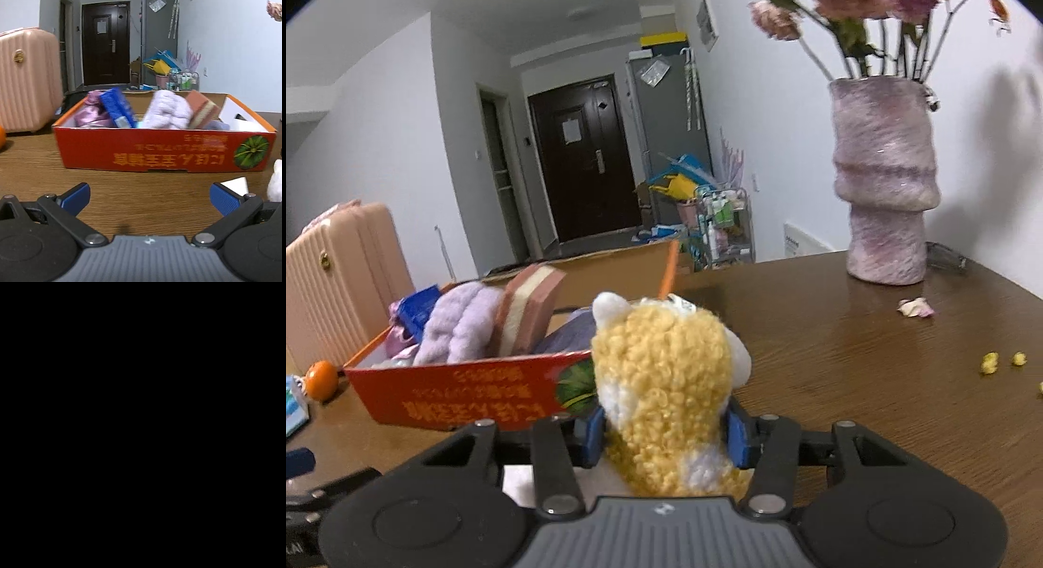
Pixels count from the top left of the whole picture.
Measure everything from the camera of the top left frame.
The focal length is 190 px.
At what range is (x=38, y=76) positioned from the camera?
1.098 ft

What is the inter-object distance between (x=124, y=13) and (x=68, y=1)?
1.475m

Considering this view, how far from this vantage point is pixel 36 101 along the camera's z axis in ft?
1.141

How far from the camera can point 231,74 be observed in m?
1.201

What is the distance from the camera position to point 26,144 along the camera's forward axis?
1.138 ft

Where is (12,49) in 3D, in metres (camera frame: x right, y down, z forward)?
(-0.269, -0.186, 0.286)

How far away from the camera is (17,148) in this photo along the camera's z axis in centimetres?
33.1

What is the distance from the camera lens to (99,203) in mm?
217

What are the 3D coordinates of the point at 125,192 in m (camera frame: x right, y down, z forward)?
(-0.020, 0.066, 0.233)

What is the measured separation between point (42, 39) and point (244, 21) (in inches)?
46.88

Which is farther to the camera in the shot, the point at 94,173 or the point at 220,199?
the point at 94,173

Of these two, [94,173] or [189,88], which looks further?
[189,88]

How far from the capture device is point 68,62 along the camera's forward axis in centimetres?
346.7

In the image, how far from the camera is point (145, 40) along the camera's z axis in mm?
2564

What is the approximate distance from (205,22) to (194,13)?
0.398 metres

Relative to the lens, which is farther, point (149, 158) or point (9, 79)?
point (9, 79)

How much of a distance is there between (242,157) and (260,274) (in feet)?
0.783
